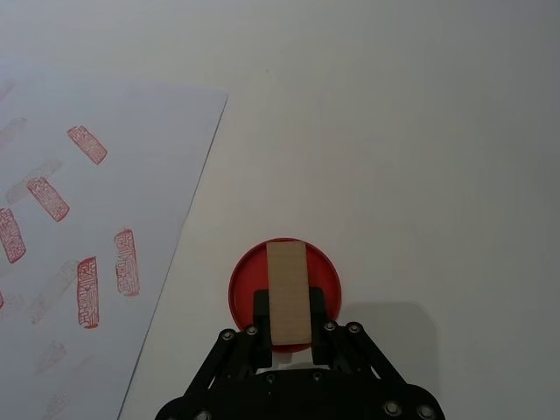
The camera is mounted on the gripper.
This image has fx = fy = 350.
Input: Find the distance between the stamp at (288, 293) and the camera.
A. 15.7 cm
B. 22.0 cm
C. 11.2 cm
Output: A
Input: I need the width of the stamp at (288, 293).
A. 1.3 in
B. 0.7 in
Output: B
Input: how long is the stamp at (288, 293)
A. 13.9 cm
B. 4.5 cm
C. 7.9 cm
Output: B
